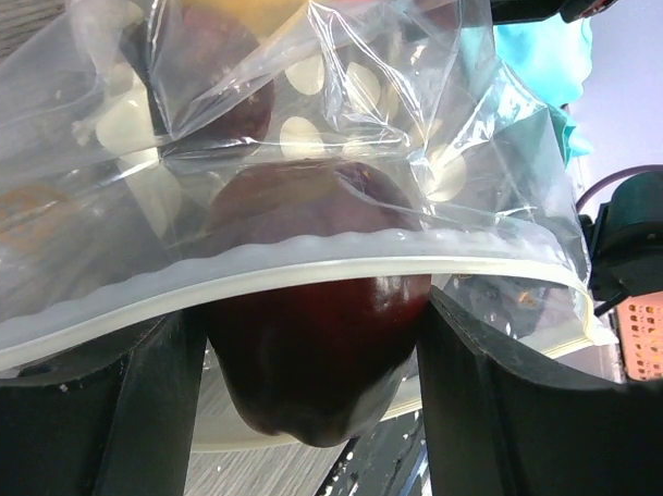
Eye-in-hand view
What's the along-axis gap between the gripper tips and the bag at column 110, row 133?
0.040 m
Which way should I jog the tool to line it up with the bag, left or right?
left
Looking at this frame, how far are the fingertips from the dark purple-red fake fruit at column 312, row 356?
0.043 m
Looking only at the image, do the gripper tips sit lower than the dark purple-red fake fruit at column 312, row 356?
no
